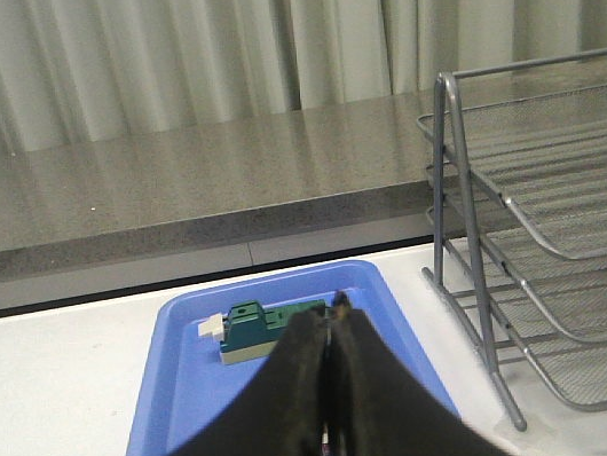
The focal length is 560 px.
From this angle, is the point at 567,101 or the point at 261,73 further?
the point at 261,73

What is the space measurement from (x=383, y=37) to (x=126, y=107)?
61.1 cm

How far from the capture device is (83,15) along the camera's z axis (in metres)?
1.227

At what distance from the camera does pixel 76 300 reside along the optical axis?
78.5cm

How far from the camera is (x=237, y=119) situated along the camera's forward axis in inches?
51.87

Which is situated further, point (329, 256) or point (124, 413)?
point (329, 256)

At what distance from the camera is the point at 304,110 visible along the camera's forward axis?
51.09 inches

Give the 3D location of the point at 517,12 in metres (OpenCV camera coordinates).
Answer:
(0.481, -0.486, 1.246)

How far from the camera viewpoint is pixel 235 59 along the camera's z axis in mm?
1280

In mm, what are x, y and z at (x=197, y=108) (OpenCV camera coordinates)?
(-247, -280, 1322)

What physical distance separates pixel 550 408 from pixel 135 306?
510 mm

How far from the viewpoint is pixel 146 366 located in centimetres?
56.8

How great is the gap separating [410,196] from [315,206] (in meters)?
0.129

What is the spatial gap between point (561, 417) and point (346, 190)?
1.278 feet

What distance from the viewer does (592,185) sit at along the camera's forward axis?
489 mm

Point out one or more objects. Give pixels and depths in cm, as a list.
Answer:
- blue tray (189,362): 60.3 cm

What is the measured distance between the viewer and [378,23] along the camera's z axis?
4.049 feet

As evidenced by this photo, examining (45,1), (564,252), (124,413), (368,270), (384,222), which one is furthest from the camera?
(45,1)
